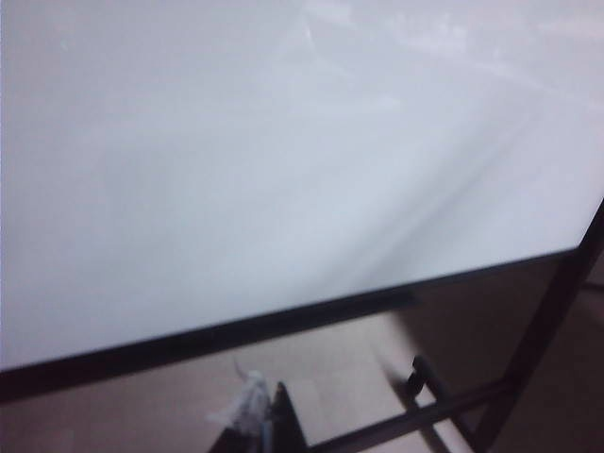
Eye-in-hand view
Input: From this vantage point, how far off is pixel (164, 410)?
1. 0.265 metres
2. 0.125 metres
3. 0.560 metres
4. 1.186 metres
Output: 4.
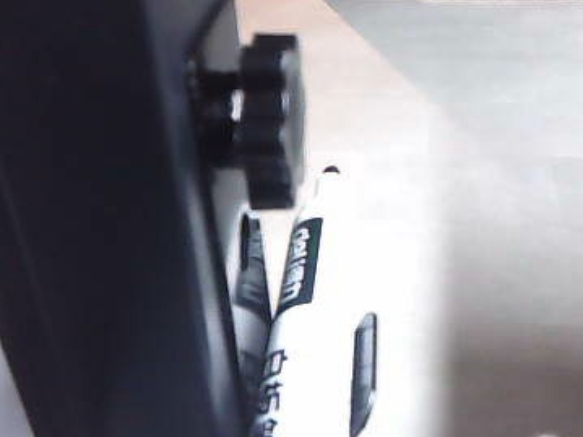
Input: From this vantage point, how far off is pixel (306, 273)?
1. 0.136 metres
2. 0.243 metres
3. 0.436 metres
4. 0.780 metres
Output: 1.
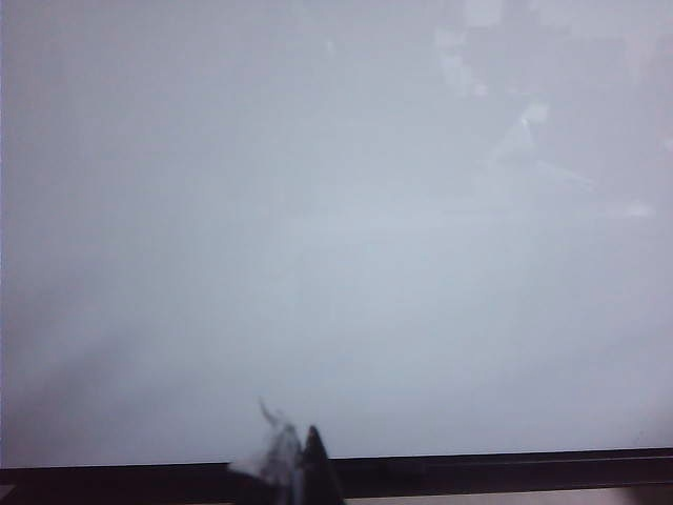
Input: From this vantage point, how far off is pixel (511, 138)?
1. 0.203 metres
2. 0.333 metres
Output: 2.
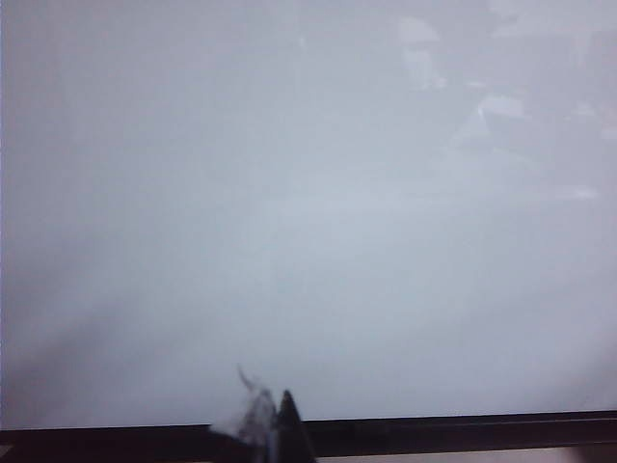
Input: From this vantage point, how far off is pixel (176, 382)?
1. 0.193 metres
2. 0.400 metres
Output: 2.
